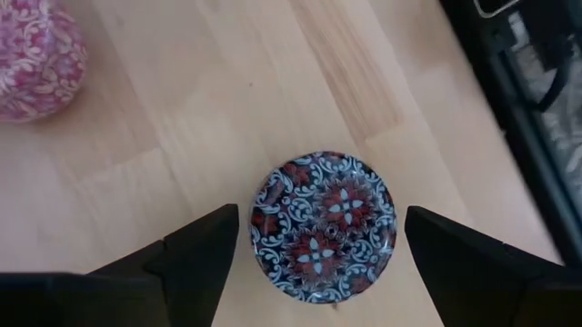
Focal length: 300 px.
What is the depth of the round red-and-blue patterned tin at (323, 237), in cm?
12.2
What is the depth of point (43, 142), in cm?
13.8
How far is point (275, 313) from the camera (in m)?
0.151
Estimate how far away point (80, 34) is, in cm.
12.4
